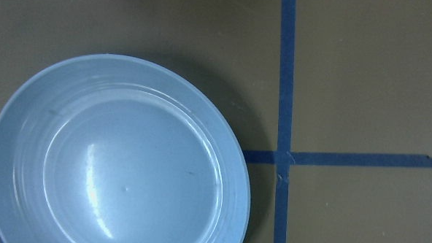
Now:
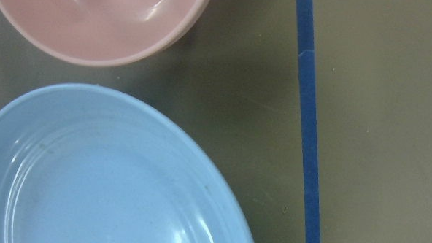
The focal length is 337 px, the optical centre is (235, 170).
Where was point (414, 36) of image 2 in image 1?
out of view
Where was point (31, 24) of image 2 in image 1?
out of view
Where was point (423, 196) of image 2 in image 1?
[386, 106]
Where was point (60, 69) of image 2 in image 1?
out of view
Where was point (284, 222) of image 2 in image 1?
[258, 127]
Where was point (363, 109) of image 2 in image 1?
[338, 18]
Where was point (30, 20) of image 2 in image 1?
out of view
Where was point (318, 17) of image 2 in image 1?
out of view
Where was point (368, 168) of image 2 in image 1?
[339, 76]
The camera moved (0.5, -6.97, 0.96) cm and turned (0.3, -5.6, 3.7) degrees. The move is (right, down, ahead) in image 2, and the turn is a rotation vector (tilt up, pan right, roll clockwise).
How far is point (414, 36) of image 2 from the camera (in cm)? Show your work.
In image 1: out of view, so can't triangulate
Estimated depth ≈ 20.2 cm
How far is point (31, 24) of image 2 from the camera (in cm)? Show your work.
In image 1: out of view, so can't triangulate
Estimated depth ≈ 18.8 cm
